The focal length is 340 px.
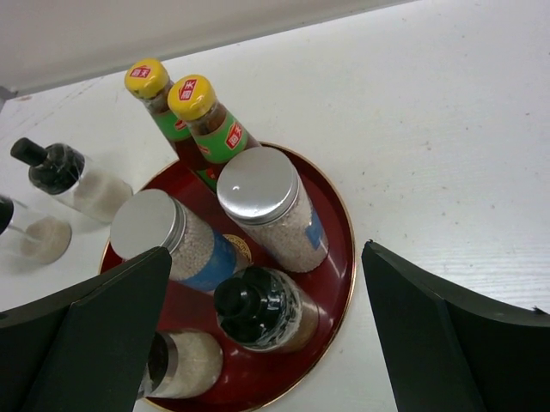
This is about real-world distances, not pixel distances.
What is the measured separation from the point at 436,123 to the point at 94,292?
39.4cm

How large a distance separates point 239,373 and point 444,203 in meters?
0.268

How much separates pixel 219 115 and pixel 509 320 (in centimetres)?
22.6

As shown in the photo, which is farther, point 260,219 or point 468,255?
point 468,255

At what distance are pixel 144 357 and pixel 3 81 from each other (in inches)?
33.46

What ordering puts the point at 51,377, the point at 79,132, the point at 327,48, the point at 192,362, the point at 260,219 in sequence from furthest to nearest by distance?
the point at 79,132 > the point at 327,48 > the point at 192,362 > the point at 260,219 > the point at 51,377

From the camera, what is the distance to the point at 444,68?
41.2 cm

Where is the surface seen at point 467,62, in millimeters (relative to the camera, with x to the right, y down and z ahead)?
(231, -178, 406)

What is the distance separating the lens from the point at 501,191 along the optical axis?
0.334 meters

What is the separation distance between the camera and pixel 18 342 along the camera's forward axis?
0.063m

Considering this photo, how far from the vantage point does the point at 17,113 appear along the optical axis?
65.0 centimetres

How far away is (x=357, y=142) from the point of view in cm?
40.5

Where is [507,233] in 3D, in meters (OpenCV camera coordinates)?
(0.219, 0.024, 0.317)

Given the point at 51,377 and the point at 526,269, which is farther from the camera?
the point at 526,269

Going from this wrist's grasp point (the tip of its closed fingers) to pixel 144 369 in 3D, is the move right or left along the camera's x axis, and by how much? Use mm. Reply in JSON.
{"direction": "left", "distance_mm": 42}

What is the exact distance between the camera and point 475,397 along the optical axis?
0.223ft

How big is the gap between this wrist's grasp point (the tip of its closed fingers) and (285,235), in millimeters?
111

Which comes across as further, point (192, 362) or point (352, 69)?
point (352, 69)

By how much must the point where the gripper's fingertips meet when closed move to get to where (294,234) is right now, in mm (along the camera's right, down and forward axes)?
(19, 1, 116)

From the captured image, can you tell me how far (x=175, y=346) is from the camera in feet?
0.904

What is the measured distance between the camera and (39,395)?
69 millimetres

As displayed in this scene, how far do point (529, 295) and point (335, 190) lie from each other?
0.196m

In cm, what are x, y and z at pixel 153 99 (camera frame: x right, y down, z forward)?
(-9.7, -8.7, 26.5)

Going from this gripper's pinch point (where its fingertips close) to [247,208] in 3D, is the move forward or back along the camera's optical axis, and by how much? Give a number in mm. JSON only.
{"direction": "forward", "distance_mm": 80}

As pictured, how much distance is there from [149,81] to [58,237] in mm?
315

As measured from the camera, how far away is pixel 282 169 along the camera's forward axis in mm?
235

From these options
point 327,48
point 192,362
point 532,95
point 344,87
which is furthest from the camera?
point 327,48
